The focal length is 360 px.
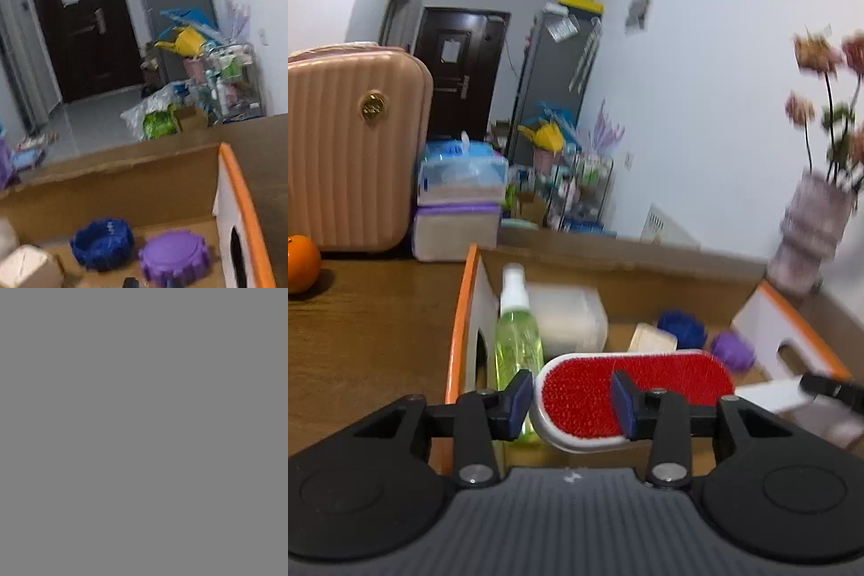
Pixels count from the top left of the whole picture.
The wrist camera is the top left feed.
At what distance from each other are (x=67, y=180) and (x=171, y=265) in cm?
12.4

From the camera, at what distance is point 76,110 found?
4496mm

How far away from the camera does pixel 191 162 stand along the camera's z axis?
0.971 feet

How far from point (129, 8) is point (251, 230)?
4.642m

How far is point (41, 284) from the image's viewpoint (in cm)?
25.2

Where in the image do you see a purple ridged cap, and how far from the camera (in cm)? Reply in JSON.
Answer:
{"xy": [175, 257], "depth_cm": 25.0}

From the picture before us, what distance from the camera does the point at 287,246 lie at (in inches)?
10.12

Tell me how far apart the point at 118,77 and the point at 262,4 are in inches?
130.22

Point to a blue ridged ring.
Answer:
(102, 242)

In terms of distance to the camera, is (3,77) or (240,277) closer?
(240,277)

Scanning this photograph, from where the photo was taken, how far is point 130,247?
28.5cm

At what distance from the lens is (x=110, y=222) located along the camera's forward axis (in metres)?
0.308

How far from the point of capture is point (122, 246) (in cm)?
27.8

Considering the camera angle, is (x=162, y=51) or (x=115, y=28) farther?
(x=115, y=28)

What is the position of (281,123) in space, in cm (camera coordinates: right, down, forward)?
(19.9, -3.5, 49.6)

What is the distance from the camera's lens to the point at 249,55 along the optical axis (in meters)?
1.883

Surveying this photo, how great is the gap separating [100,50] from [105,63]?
18.3cm

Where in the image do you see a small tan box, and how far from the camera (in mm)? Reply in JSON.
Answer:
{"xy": [28, 272], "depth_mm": 248}

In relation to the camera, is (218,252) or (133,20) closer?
(218,252)

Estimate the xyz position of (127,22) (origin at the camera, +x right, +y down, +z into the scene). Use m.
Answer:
(-0.213, -1.594, 4.504)
